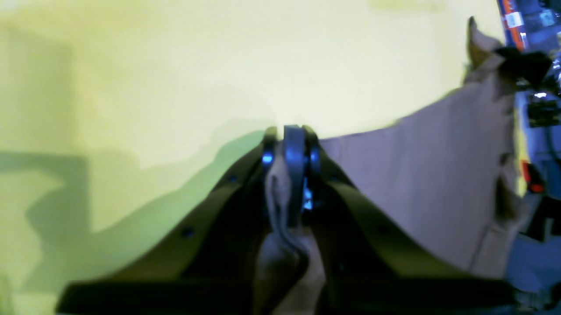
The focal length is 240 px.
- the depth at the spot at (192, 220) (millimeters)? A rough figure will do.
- 68 mm
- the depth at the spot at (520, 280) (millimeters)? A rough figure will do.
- 1093 mm
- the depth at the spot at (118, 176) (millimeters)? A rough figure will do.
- 91 mm
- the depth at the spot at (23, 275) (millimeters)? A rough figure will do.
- 74 mm
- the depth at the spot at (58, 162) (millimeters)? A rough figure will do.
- 81 mm
